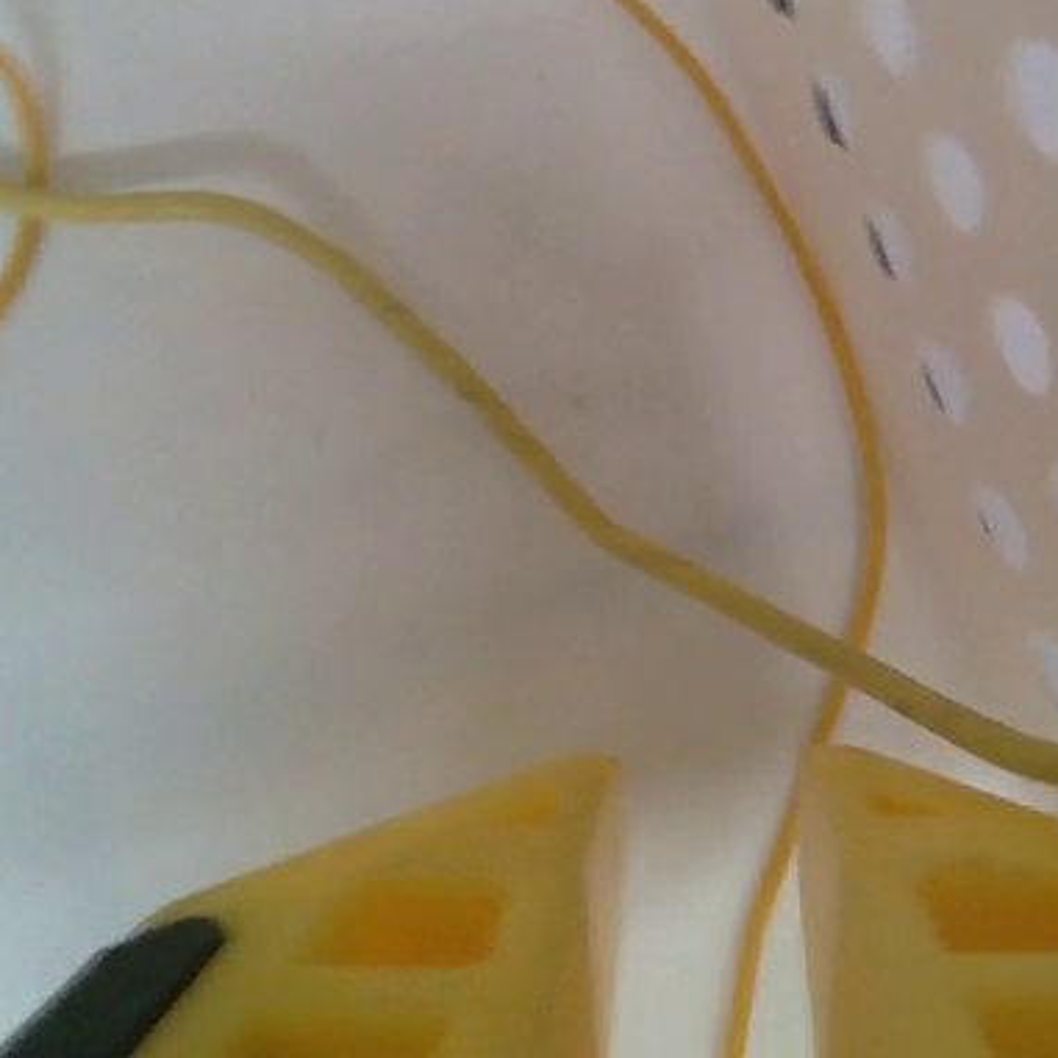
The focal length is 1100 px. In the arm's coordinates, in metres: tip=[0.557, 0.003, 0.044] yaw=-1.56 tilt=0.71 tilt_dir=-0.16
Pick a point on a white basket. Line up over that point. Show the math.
White basket: pixel (198, 592)
Going straight down, the gripper lands at: (679, 779)
Gap right in the image ~ -0.050 m
Gap up in the image ~ 0.020 m
Image right, in the arm's axes = (cos(yaw), sin(yaw)) = (cos(-1.56), sin(-1.56)) = (0.011, -1.000)
Image up, in the arm's axes = (-sin(yaw), cos(yaw)) = (1.000, 0.011)
Move = gap right * image right + gap up * image up = -0.050 * (0.011, -1.000) + 0.020 * (1.000, 0.011) = (0.019, 0.050) m
Goal = tip + move = (0.557, 0.003) + (0.019, 0.050) = (0.576, 0.053) m
Distance to move = sqrt(0.019**2 + 0.050**2) = 0.053 m
Lined up before moving (within 0.02 m)? 0.053 >= 0.02, so no
